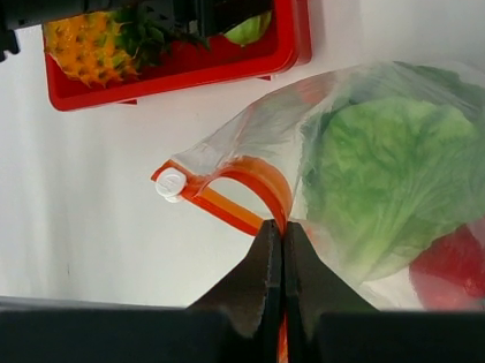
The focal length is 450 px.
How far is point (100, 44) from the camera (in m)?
0.418
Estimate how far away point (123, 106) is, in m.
0.533
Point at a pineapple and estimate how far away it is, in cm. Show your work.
Position in the image: (103, 48)
Edges: (52, 57), (177, 36)
Size in the image = √((177 − 52)² + (57 − 36)²) = 127 px
Physical size ≈ 12.5 cm
Distance = focal length × physical size / size in the image = 450 × 12.5 / 127 = 44.3 cm
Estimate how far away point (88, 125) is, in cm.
56.2
